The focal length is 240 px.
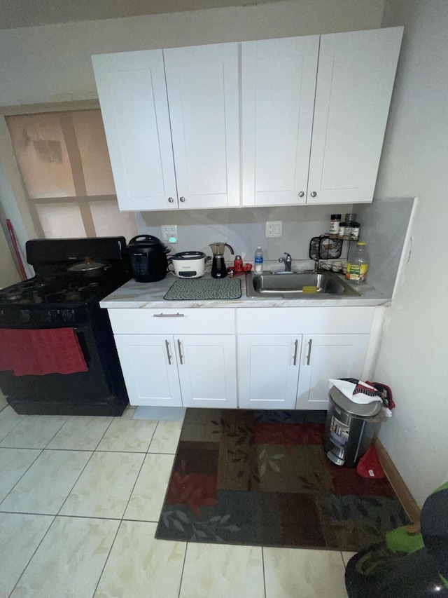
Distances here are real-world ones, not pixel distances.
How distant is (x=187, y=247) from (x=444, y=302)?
1574 mm

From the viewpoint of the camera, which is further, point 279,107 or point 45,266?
point 45,266

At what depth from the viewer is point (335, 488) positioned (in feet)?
4.27

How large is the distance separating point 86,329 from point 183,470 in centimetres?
101

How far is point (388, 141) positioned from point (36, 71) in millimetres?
2325

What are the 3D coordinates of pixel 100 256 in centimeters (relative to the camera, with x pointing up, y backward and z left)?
(32, -183, 93)

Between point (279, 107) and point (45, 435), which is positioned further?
point (45, 435)

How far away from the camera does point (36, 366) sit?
151 centimetres

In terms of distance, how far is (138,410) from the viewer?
1824mm

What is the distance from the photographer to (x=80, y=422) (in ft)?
5.77

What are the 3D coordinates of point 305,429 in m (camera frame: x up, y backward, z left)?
(-0.88, -1.63, -0.55)

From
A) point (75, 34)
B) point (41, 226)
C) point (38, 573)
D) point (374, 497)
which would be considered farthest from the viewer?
point (41, 226)

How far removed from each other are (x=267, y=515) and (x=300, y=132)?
2002mm

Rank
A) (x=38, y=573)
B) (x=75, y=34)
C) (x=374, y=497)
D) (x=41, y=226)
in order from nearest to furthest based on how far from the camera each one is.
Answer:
(x=38, y=573)
(x=374, y=497)
(x=75, y=34)
(x=41, y=226)

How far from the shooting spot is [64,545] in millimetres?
1134

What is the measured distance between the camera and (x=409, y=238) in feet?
3.93

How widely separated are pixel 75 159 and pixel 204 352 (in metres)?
1.85

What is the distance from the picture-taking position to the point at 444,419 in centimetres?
101

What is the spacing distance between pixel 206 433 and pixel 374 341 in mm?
1226

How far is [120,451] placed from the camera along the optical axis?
5.07 feet

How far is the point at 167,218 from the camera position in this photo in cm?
186

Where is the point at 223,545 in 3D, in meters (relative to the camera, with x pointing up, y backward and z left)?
(-1.13, -1.11, 0.00)

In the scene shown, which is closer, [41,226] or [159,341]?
[159,341]
